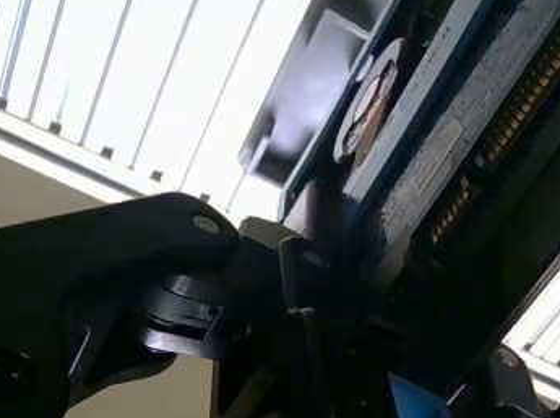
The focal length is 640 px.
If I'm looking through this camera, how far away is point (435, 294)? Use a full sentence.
The distance from the camera to point (435, 294) is 0.105 meters.
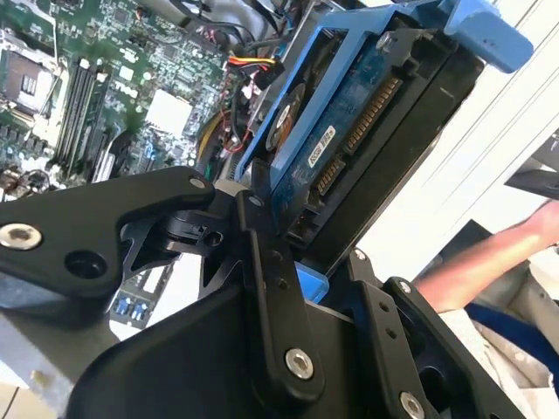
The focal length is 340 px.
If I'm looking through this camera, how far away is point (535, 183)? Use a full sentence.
The distance from the camera to point (535, 183) is 0.542 meters.
